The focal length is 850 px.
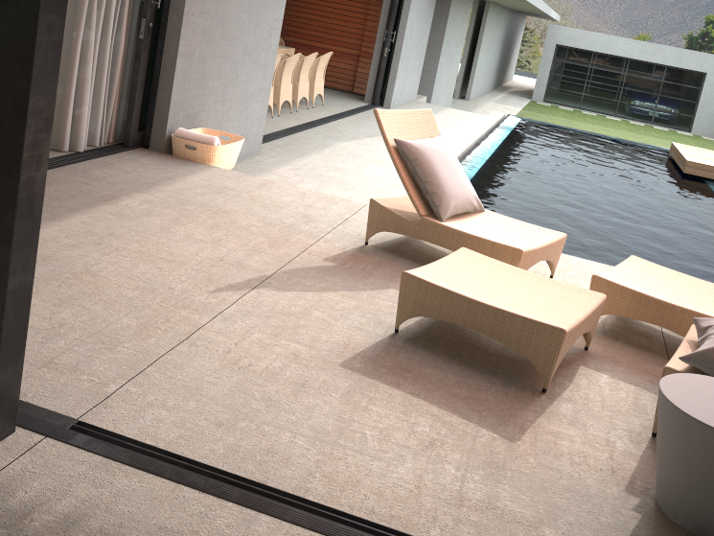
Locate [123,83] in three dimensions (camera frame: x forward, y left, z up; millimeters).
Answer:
(6372, 1802, 1409)

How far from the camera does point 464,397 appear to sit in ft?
11.4

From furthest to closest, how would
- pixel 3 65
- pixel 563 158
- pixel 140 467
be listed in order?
pixel 563 158 → pixel 140 467 → pixel 3 65

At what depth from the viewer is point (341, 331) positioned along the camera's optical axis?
386 centimetres

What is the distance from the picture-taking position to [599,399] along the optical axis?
12.2ft

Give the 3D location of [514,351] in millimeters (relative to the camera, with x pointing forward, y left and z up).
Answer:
(4034, -730, -381)

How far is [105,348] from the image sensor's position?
10.7ft

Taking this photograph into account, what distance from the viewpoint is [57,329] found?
3.33 meters

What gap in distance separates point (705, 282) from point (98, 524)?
3.66 meters

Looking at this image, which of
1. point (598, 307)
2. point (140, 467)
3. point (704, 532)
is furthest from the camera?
point (598, 307)

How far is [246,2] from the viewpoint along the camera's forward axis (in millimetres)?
7265

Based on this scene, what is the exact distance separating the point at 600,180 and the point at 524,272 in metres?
7.47

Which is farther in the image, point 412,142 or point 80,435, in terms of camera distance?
point 412,142

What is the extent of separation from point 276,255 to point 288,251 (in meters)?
0.12

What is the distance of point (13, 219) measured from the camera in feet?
7.45

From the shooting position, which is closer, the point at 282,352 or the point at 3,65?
the point at 3,65

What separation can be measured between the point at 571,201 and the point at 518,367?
5.94m

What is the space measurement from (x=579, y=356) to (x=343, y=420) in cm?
153

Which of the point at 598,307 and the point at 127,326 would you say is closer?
the point at 127,326

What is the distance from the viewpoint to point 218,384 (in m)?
3.16

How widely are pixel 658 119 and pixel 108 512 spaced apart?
98.2 ft

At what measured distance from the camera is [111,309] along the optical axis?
3601 mm

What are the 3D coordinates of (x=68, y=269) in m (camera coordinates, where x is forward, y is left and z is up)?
(3.92, 1.33, -0.01)
